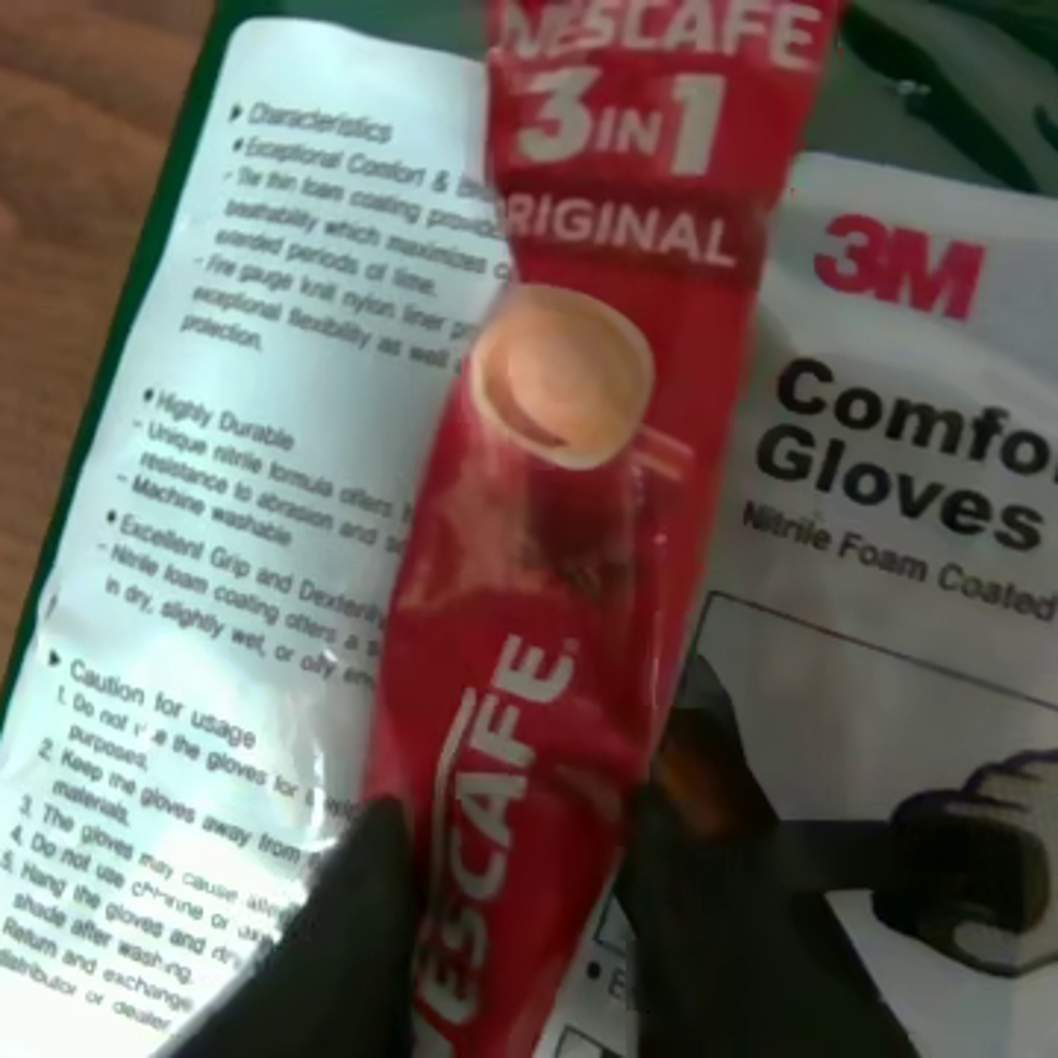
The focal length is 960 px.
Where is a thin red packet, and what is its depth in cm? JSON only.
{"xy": [648, 92], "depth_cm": 8.3}
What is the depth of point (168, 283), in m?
0.114
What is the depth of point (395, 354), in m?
0.104
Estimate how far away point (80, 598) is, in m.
0.113
